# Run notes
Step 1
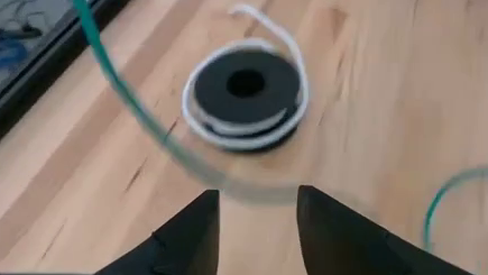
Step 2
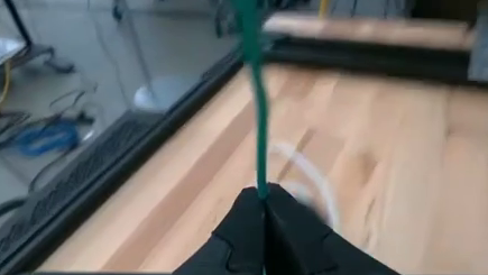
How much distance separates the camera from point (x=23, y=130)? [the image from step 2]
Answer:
189.9 centimeters.
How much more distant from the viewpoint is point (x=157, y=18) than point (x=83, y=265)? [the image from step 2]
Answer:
276.1 centimeters.
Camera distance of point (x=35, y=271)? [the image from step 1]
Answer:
20.6 centimeters.
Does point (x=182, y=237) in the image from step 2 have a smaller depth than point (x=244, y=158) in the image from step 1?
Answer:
No.
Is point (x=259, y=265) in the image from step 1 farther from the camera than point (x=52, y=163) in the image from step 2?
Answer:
No.
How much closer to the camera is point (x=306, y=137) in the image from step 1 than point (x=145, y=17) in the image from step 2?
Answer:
287.2 centimeters.
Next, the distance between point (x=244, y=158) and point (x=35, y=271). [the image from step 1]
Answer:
14.4 centimeters.
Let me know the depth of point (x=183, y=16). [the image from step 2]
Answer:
301.9 centimeters.
